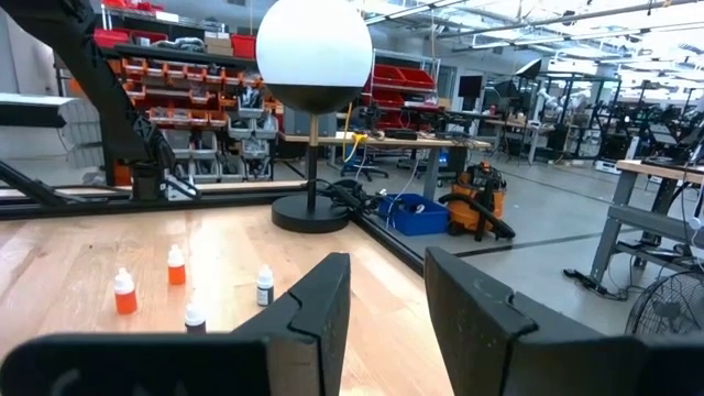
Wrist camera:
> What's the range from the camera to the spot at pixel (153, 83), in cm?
220
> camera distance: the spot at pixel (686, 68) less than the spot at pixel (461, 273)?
No
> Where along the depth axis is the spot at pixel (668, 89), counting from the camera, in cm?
478
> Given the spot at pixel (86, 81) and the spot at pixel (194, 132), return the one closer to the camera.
spot at pixel (86, 81)
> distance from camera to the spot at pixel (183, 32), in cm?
289
